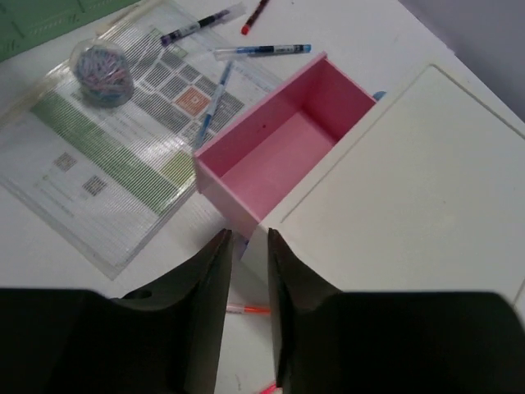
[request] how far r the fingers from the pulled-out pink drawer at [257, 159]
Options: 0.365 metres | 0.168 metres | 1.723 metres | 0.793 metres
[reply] 0.168 metres
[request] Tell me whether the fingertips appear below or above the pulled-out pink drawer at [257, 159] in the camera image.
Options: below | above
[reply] below
